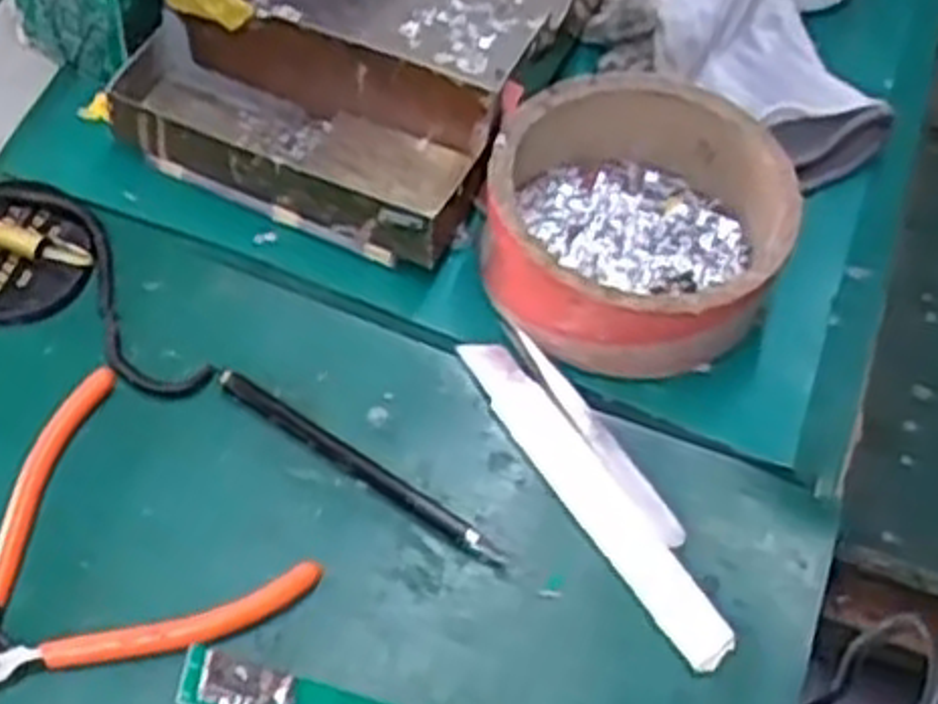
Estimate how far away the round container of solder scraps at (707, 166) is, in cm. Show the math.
Opposite edges: (482, 228), (800, 228)
Physical size: about 13.3 cm
Size in the image = 800 - 482 = 318 px
Focal length: about 1250 px
Depth = focal length * physical size / size in the image = 1250 * 13.3 / 318 = 52.3 cm
